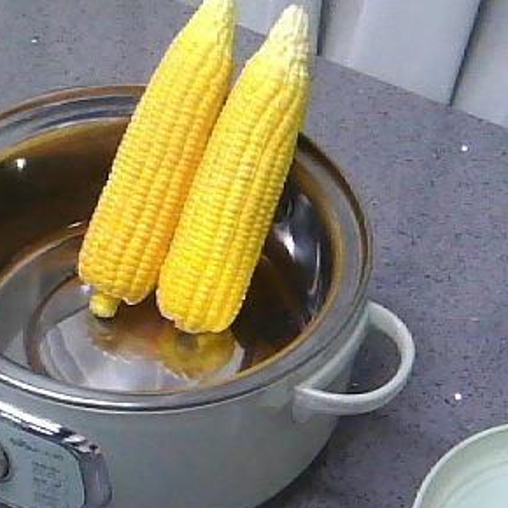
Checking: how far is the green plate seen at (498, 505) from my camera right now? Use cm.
50.0 cm.
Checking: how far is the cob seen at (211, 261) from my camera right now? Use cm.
46.3 cm.
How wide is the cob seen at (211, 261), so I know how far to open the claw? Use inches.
1.7 in.
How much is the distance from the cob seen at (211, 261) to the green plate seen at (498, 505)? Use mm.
215 mm.
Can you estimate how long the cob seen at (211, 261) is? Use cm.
17.7 cm.
